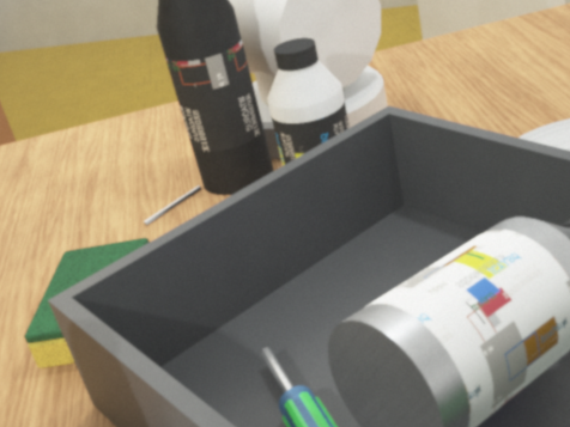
Q: For the bottle located at <206, 59> and the screwdriver located at <309, 422>, which is farther from the camera?
A: The bottle is deeper.
Q: Tell which is farther away: the spot at pixel <173, 145> or the spot at pixel <533, 304>.
A: It's the spot at pixel <173, 145>.
Q: Out of the spot at pixel <569, 293> and the spot at pixel <71, 193>, which is closer in?
A: Closer: the spot at pixel <569, 293>
Q: How far from the camera would you say the spot at pixel <254, 244> is?
A: Around 0.51 m.
